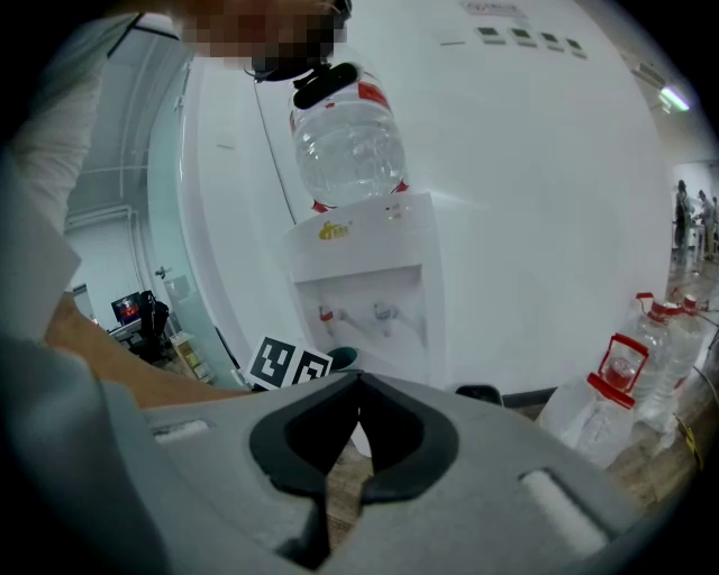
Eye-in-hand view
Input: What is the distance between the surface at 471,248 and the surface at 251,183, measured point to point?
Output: Close to 91.1 cm.
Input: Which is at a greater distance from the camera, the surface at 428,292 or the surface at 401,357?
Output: The surface at 401,357 is deeper.
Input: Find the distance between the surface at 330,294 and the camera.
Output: 33.5 cm or so.
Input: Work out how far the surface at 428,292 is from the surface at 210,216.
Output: My estimate is 83.0 cm.
